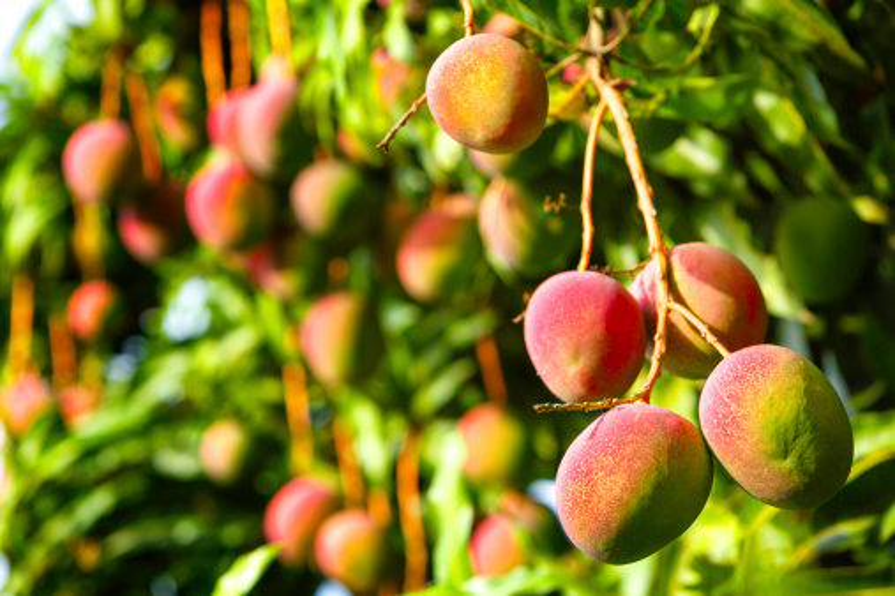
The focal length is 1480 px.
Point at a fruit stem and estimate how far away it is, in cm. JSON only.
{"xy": [648, 217], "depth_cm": 88.6}
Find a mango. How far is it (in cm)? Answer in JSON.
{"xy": [777, 427], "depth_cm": 82.2}
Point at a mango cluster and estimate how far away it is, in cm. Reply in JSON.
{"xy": [659, 445], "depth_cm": 83.4}
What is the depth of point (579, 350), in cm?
90.4
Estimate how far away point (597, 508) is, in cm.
83.3
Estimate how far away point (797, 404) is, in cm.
82.5
